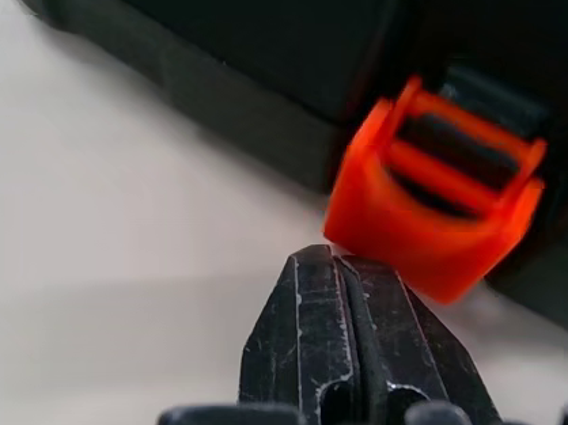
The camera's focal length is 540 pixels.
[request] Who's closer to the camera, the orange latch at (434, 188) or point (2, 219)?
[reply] The orange latch at (434, 188).
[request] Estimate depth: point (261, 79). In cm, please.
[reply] 9.4 centimeters.
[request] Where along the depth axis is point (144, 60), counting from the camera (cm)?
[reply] 11.6 centimeters.
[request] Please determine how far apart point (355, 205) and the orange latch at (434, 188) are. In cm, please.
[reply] 1.4 centimeters.
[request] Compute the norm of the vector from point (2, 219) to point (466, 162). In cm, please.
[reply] 8.8 centimeters.
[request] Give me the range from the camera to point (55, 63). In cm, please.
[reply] 13.3 centimeters.
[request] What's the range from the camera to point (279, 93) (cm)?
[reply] 9.4 centimeters.
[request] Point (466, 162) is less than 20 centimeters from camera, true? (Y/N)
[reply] Y.
